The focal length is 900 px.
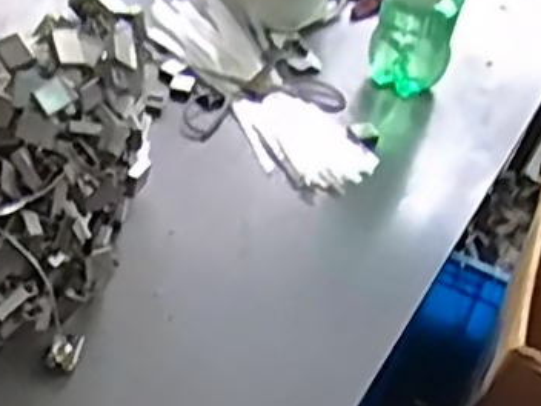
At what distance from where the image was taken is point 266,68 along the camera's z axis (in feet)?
4.032

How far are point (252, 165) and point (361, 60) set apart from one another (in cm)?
29.4

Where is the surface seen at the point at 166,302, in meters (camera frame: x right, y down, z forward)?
(-0.104, 0.099, 0.891)

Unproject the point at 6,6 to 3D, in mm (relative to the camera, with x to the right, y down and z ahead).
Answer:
(-411, -306, 1377)

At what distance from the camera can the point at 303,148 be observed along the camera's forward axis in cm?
107.7

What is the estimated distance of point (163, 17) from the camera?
1.289 meters

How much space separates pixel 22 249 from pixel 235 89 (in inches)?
20.43

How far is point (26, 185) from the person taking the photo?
735 millimetres

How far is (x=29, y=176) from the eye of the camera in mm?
734

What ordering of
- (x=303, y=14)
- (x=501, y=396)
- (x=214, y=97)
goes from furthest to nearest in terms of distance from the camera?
(x=303, y=14) > (x=214, y=97) > (x=501, y=396)

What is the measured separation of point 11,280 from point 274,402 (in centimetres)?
26.3

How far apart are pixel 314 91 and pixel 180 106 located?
7.22 inches

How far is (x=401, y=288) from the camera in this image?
95.1cm

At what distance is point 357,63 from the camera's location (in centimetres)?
126.2

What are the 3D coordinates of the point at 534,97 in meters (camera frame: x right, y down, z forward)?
(0.374, -0.150, 1.313)

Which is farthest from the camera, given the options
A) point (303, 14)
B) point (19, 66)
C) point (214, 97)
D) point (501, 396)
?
point (303, 14)

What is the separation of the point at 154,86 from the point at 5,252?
1.585ft

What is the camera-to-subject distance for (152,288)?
0.893 m

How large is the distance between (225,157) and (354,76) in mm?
271

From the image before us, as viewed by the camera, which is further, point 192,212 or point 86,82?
point 192,212

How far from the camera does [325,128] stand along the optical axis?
1.123m

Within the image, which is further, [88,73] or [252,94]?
[252,94]

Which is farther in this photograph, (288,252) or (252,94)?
(252,94)
